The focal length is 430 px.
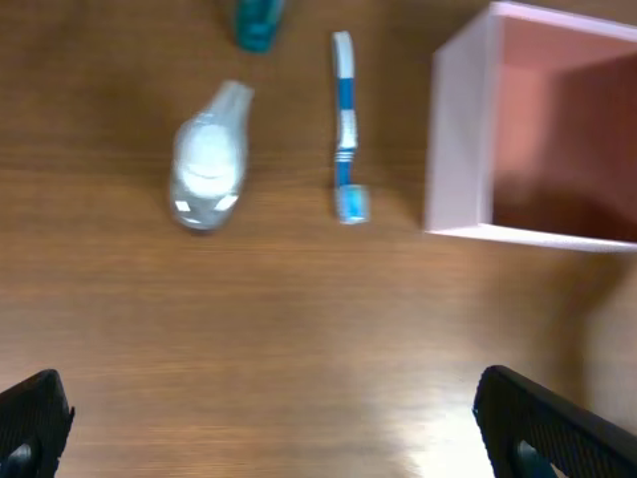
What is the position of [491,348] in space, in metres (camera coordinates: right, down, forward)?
(0.176, 0.112, 0.458)

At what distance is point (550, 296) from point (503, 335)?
0.224ft

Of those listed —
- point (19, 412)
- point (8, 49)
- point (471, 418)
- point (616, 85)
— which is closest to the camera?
point (19, 412)

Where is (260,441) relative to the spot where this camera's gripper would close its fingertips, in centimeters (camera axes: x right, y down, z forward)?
(-4.4, 15.3, 29.9)

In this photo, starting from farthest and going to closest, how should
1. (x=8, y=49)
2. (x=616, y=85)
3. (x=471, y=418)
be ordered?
(x=616, y=85), (x=471, y=418), (x=8, y=49)

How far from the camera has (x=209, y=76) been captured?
39.9cm

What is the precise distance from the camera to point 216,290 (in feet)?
1.281

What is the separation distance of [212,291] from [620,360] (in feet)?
1.459

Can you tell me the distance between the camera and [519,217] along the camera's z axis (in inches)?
18.59

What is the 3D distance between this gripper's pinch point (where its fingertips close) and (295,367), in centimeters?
32.3

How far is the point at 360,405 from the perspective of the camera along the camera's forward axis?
0.419m

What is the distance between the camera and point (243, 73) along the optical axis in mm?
407

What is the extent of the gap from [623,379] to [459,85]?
365mm

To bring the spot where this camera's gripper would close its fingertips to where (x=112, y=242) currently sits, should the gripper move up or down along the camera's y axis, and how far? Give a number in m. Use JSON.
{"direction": "up", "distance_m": 0.031}

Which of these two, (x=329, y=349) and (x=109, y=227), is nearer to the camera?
(x=109, y=227)

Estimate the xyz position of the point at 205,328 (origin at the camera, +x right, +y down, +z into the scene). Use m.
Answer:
(-0.104, 0.082, 0.386)

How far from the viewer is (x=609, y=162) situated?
0.482 metres

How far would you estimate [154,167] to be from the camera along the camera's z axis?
382 mm

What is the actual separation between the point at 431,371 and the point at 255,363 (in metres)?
0.177

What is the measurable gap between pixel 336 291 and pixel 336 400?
0.340 ft

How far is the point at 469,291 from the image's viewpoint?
455mm

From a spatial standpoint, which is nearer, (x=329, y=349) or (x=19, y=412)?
(x=19, y=412)

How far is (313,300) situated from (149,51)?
0.918 ft

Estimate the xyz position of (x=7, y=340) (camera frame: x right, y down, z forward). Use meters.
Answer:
(-0.266, 0.087, 0.343)

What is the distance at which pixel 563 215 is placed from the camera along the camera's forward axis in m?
0.484

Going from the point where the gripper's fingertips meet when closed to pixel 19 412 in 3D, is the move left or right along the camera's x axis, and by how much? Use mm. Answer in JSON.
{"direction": "left", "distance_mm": 45}

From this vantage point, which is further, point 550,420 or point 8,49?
point 8,49
